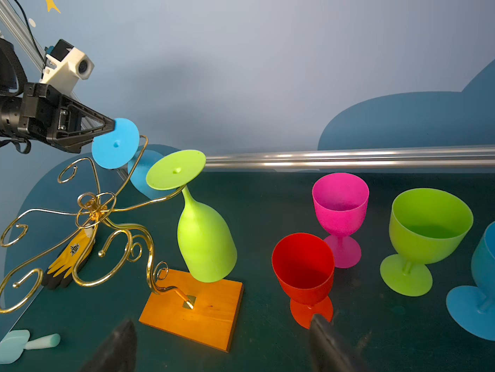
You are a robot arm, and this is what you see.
1. Which of the image's two halves, left or right, should you print if you want the pink goblet located at 340,191 in the print?
Right
2. From the camera's angle, does the pink goblet located at 340,191 head right if it's pushed at the green goblet located at 431,217?
Yes
